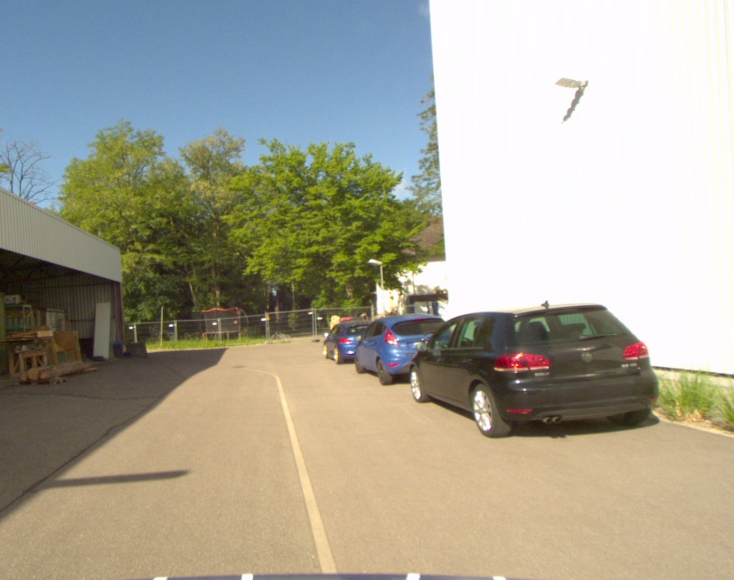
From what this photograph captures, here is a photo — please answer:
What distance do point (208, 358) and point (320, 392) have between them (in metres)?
13.5

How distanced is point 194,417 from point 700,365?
8.40 m

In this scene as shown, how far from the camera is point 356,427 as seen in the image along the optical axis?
7.46m

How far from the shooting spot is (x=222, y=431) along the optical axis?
714cm

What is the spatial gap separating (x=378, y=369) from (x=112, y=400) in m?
5.93

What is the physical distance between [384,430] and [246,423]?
2.37 m

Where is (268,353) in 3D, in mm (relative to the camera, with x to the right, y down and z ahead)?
(-4919, 3066, 23279)

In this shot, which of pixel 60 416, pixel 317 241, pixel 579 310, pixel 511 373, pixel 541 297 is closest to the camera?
pixel 511 373

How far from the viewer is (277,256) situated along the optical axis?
112 feet

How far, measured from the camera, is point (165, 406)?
29.7ft

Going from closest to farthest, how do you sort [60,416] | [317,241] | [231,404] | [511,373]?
[511,373]
[60,416]
[231,404]
[317,241]

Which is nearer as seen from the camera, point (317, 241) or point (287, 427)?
point (287, 427)

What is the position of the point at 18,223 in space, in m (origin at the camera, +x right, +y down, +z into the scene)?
(-10.39, -2.07, 12.84)

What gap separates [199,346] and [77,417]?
24449 millimetres

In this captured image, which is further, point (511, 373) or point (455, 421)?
point (455, 421)

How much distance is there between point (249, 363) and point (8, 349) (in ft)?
28.9

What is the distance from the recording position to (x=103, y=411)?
334 inches

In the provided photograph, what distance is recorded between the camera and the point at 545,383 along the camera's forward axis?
547 centimetres

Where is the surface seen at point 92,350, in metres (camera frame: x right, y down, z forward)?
(-14.13, 3.05, 22.62)

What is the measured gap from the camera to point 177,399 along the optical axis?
390 inches

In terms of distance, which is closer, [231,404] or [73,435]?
[73,435]

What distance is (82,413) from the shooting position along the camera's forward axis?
8.27 meters

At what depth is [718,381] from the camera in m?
9.14
